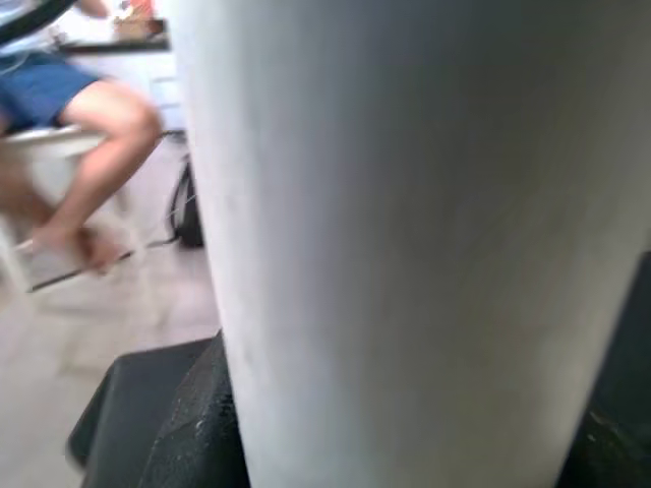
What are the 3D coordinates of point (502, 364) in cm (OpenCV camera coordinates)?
(2.3, 1.6, 5.3)

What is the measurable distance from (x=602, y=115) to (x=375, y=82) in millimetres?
23

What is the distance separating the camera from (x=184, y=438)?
0.197ft

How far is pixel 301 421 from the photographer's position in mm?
60

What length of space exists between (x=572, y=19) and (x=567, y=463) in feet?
0.204

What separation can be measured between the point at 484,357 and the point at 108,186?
107.8 centimetres

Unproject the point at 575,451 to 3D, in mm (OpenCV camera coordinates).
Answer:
(38, 33, 63)

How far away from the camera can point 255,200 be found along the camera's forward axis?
0.051 meters

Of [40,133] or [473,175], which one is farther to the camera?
[40,133]

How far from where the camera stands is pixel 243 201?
5.2 centimetres

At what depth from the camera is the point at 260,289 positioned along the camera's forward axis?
2.19 inches

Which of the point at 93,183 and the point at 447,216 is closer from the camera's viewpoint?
the point at 447,216

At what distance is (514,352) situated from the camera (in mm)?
52

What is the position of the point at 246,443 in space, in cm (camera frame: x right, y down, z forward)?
(-1.2, 3.2, 6.3)

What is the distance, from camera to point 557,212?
1.78 inches

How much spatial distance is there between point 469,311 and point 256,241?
0.028 metres

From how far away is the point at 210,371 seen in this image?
68 millimetres

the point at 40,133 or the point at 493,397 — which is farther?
the point at 40,133

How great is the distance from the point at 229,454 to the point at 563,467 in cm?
5.1

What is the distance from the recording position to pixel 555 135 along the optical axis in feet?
0.137

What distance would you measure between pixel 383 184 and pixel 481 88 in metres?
0.013
